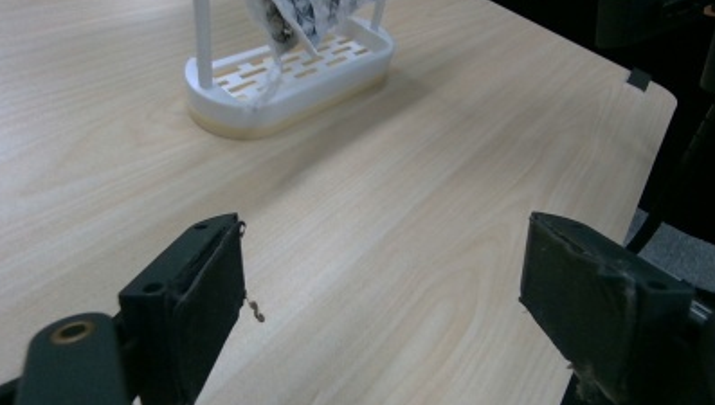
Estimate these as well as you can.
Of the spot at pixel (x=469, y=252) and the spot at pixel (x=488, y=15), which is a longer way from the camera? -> spot at pixel (x=488, y=15)
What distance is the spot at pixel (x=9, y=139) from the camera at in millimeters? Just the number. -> 197
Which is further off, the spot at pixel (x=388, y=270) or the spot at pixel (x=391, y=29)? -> spot at pixel (x=391, y=29)
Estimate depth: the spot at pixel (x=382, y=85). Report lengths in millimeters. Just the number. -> 311
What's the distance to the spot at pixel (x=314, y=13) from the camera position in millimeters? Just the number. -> 194
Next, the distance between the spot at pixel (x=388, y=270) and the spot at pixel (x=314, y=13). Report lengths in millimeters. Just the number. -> 133
